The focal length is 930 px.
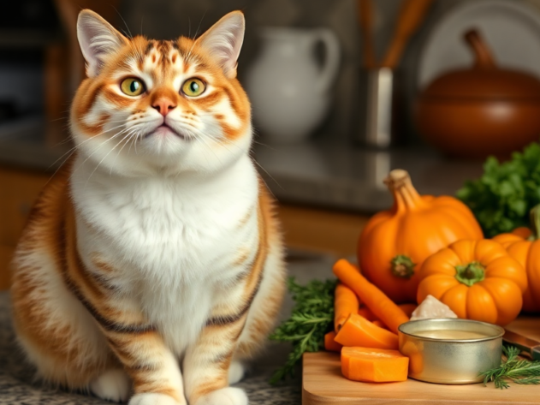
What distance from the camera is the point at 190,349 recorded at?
940mm

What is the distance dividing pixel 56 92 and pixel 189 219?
8.69ft

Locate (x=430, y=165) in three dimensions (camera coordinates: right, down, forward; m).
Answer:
(0.42, -0.10, 2.43)

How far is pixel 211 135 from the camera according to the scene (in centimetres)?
85

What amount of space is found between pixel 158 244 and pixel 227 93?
158 millimetres

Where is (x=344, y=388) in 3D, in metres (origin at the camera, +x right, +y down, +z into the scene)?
(0.07, 0.17, 0.85)

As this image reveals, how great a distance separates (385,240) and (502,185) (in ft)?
0.75

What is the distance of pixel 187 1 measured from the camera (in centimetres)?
334

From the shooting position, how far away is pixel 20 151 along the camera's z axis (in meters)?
2.64

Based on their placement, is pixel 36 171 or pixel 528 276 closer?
pixel 528 276

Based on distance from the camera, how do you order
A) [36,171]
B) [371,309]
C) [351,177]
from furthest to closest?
[36,171]
[351,177]
[371,309]

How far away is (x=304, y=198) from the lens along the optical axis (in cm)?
222

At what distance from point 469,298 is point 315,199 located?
3.98 ft

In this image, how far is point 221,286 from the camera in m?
0.91

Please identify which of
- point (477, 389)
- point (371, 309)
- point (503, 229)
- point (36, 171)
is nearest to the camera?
point (477, 389)

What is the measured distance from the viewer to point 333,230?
86.0 inches

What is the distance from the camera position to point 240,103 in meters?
0.90

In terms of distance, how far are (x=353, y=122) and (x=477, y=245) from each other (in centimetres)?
199

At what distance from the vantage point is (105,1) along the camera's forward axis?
3.37 m

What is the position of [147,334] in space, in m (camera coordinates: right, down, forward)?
(-0.12, 0.13, 0.91)

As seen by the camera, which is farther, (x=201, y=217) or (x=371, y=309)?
(x=371, y=309)

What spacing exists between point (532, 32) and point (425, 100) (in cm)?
41

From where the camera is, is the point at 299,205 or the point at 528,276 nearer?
the point at 528,276
